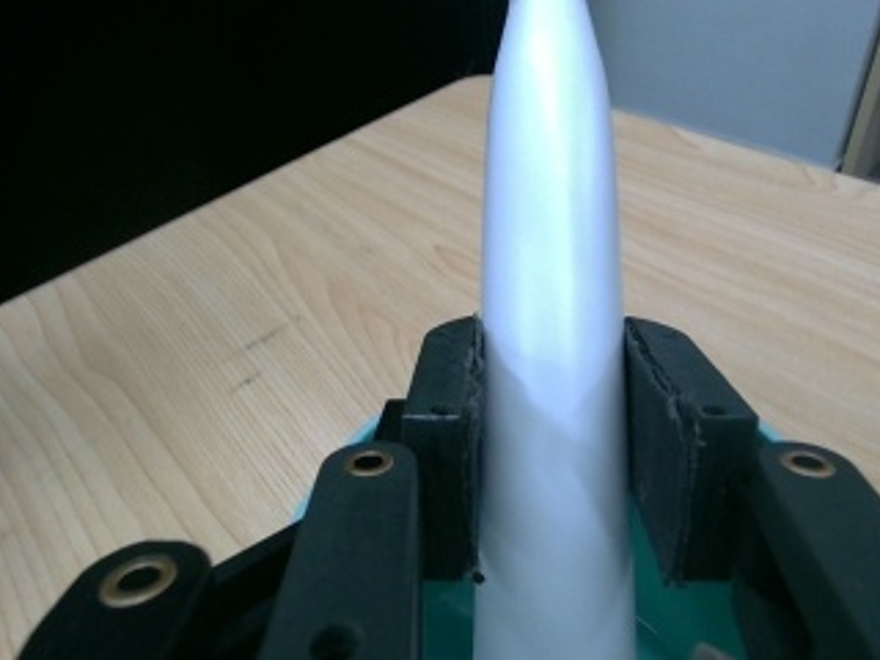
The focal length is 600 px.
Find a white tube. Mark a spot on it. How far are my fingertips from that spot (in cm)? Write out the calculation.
Where the fingertips would meet: pixel (546, 375), depth ≈ 11.2 cm
White tube: pixel (554, 595), depth ≈ 8.9 cm
Ahead = object depth − fingertip depth = 8.9 − 11.2 = -2.3 cm
Right of the fingertips ≈ -0.1 cm
Down from the fingertips ≈ 3.1 cm
Total distance = √(ahead² + right² + down²) = √((-2.3)² + (-0.1)² + 3.1²) = 3.9 cm
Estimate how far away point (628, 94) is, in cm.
145.7
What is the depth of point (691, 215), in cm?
31.1
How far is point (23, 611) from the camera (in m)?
0.197
